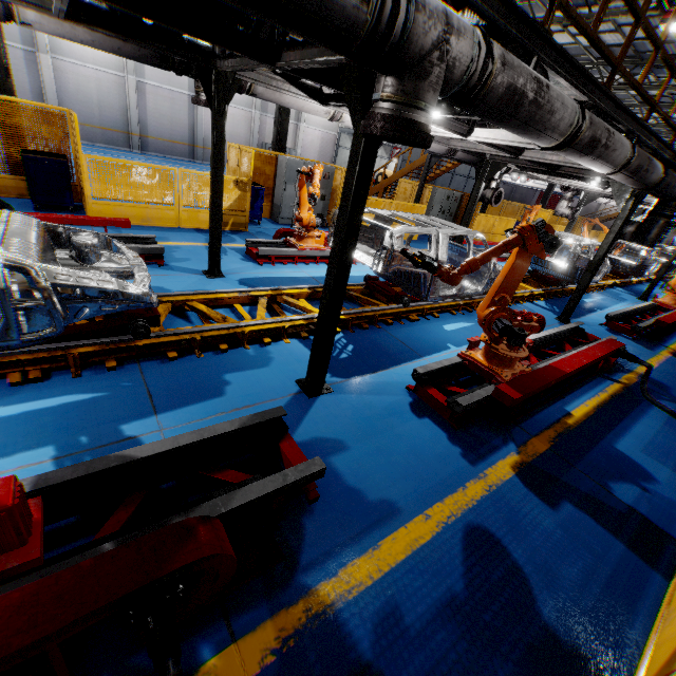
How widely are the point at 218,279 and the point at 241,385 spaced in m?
3.42

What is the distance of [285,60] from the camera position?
3881mm

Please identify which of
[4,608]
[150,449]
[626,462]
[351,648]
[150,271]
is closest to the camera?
[4,608]

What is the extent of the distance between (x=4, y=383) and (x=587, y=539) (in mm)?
5902

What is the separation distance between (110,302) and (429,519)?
13.3 ft

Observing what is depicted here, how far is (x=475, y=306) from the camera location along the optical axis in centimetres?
840

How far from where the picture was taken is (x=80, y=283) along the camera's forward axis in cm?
329

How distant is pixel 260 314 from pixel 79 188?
7918 millimetres

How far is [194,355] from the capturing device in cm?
445

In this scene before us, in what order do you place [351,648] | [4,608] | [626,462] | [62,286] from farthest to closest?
[626,462] → [62,286] → [351,648] → [4,608]

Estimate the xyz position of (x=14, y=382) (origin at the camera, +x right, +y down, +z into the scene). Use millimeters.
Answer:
(-3229, 448, 3371)

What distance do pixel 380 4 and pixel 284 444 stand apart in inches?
129

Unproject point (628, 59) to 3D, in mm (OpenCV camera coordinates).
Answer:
(13620, -13027, 15820)

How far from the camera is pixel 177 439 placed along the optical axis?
277 centimetres

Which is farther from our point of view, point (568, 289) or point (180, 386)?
point (568, 289)

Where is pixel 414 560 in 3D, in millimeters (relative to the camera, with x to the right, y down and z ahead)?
(612, 1776, 2699)

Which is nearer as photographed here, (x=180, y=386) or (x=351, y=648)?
(x=351, y=648)

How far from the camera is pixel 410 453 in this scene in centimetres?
371

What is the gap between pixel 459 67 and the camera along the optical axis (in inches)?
98.9

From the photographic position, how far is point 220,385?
4.04 m

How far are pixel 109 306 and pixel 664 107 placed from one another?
30823 mm

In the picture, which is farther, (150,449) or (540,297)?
(540,297)

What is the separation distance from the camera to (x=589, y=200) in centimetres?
1480
